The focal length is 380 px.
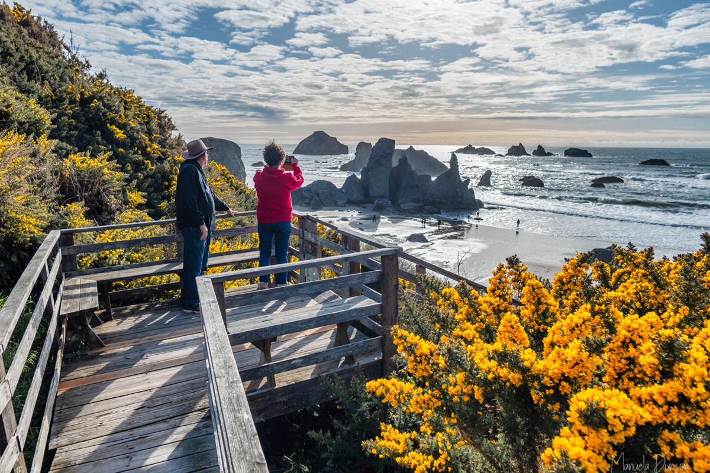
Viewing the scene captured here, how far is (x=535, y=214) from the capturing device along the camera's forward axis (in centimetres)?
3675

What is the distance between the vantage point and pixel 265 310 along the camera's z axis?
538 cm

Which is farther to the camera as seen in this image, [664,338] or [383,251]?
[383,251]

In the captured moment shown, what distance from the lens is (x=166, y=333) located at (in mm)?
4812

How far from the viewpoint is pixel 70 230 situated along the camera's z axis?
526 centimetres

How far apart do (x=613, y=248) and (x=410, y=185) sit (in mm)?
43655

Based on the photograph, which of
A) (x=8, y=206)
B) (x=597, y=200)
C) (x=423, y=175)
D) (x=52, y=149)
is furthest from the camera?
(x=423, y=175)

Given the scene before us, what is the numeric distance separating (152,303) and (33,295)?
148 cm

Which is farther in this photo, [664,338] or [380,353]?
[380,353]

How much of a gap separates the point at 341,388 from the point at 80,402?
7.86 feet

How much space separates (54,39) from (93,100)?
17.5ft

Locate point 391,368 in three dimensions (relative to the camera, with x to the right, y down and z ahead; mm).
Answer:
(412, 1498, 4297)

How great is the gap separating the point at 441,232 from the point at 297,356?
29.1 m

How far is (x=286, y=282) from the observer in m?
5.62

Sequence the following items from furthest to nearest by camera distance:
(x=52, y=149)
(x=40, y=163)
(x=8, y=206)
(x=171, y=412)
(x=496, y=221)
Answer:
(x=496, y=221), (x=52, y=149), (x=40, y=163), (x=8, y=206), (x=171, y=412)

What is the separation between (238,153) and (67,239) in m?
51.1

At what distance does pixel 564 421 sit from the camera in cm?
211

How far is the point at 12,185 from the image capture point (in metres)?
5.65

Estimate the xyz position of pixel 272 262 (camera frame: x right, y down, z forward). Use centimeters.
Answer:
(-143, 46, 659)

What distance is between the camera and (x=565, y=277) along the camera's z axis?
4.63 meters

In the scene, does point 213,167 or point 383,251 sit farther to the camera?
point 213,167

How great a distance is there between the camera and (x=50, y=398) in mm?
3242

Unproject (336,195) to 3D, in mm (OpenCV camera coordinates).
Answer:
(-2367, -5394, 49750)
